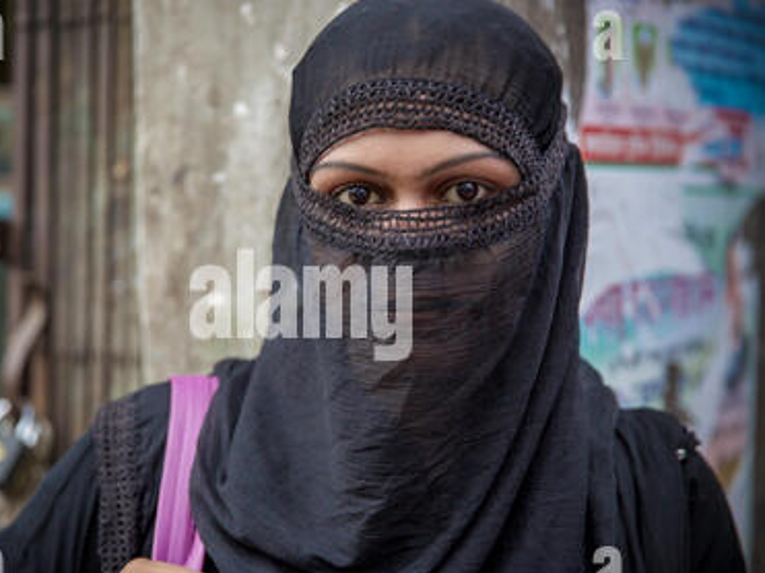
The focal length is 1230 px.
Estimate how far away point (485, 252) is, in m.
0.68
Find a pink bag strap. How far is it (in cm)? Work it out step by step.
Location: (180, 473)
Edge pixels: (174, 561), (190, 376)
Size in the image = √((190 − 174)² + (561 − 376)²) = 186 px
Actual size ≈ 10.9 cm
Depth = focal length × actual size / size in the image = 1230 × 10.9 / 186 = 72.1 cm
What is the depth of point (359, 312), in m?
0.69
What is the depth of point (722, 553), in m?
0.75
